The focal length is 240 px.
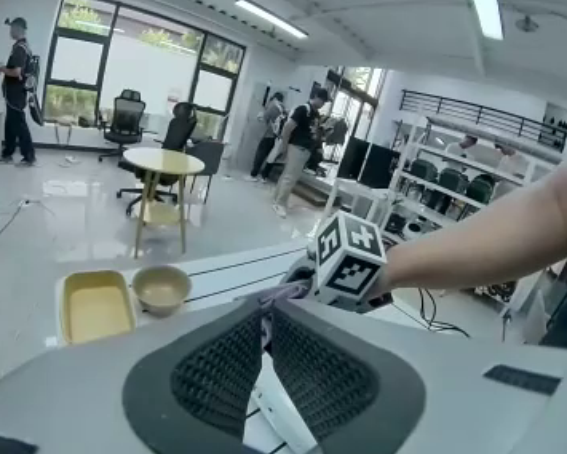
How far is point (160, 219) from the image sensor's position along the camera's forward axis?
6.036 ft

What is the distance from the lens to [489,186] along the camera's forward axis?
2.698m

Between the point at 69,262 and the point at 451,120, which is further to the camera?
the point at 451,120

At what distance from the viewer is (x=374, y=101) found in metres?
5.434

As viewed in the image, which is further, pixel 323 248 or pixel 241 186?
pixel 241 186

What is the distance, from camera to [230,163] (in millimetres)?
4934

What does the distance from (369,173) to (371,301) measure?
2608mm

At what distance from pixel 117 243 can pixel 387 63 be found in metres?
4.850

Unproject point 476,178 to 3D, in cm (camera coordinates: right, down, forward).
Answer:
(265.1, -56.5, 280.0)

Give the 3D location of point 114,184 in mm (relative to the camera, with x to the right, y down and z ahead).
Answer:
(-2147, -477, 2614)

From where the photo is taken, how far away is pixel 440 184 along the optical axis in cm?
307.5

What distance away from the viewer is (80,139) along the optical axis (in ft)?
10.216

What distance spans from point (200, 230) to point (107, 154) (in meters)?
2.540

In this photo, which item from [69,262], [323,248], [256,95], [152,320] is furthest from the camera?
[256,95]

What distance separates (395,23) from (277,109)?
267.6cm

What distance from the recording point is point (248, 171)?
505.5 cm

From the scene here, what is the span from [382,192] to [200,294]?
2700mm

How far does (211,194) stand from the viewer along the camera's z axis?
3343 mm

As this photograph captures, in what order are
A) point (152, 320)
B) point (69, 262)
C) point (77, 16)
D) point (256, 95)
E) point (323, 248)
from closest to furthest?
point (323, 248), point (152, 320), point (69, 262), point (77, 16), point (256, 95)

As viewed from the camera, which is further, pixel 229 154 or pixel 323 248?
pixel 229 154

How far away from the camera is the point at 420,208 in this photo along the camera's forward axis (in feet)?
11.018

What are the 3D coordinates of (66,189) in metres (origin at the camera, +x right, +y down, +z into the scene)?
(-2.422, -0.330, 2.084)

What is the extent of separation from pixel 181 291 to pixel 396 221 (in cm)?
369.0
